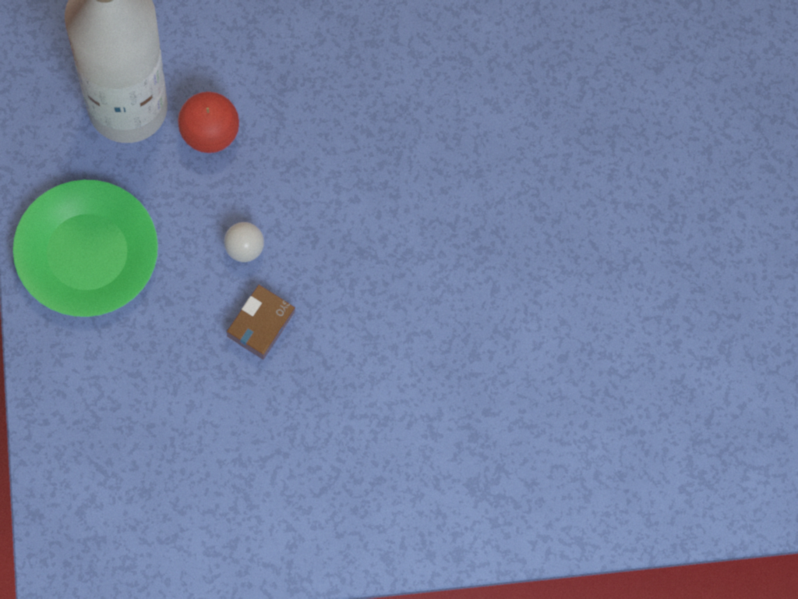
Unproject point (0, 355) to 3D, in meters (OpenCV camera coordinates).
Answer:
(-0.624, 0.087, 2.658)

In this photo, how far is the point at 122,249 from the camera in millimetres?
1829

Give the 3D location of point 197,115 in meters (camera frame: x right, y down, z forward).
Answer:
(-0.216, -0.197, 1.817)

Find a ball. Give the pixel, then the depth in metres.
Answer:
(244, 242), 1.803 metres

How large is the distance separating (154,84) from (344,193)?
0.247 meters

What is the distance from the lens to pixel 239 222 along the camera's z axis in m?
1.822

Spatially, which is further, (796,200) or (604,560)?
(796,200)

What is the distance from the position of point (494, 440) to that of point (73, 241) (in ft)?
1.640

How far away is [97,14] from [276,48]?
13.32 inches

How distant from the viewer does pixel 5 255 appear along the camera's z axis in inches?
71.70

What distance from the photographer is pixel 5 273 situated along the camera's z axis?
1816 millimetres

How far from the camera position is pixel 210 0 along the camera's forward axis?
191.8 centimetres

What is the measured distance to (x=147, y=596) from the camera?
1739mm

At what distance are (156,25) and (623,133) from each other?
55.8 centimetres

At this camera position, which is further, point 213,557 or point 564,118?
point 564,118

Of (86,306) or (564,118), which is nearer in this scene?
(86,306)

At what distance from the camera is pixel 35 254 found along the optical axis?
71.40 inches

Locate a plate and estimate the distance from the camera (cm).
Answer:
[85, 248], 182.6 cm

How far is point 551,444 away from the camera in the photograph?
1816mm
